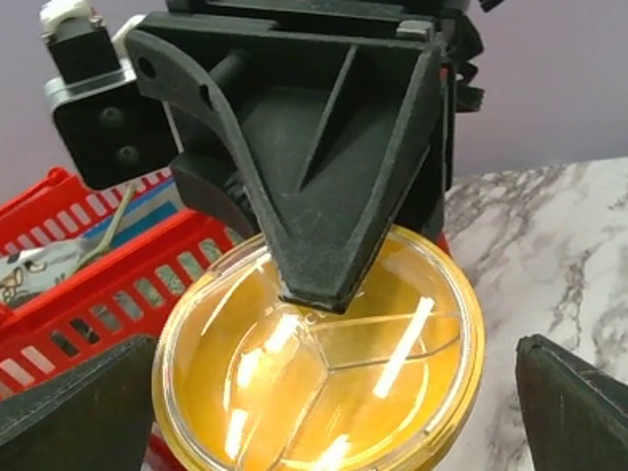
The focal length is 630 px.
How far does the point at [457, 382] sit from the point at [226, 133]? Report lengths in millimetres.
94
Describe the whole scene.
A black mechanical gripper reaches down into a shiny, round yellow-orange dish with raised dividers. A red slotted basket holding some items sits to the left, and a pale stone-patterned surface is on the right. Dark finger-like parts show at both sides of the view, and a plain pale wall is behind.
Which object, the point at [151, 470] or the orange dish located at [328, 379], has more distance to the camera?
point at [151, 470]
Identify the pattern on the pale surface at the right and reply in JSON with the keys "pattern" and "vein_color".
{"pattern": "marble", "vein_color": "grey"}
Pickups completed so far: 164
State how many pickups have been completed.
164 pickups
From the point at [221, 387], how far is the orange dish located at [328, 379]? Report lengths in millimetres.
25
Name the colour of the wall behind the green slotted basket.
The basket is red; the wall is pale greyish-purple.
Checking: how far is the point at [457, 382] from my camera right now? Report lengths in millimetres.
123
